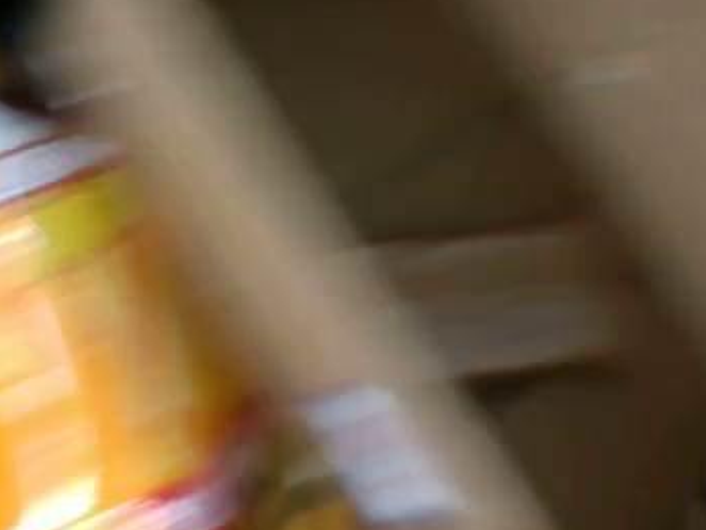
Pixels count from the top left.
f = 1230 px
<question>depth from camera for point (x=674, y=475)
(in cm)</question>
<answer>Roughly 40.5 cm.</answer>
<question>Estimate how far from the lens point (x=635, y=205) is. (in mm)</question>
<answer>About 401 mm from the camera.</answer>
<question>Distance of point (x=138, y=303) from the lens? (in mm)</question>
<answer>Around 301 mm.</answer>
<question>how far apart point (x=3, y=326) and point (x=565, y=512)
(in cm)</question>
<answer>roughly 19.0 cm</answer>
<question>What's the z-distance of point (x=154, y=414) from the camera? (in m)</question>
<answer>0.299 m, roughly.</answer>
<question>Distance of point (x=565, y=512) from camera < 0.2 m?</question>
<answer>no</answer>
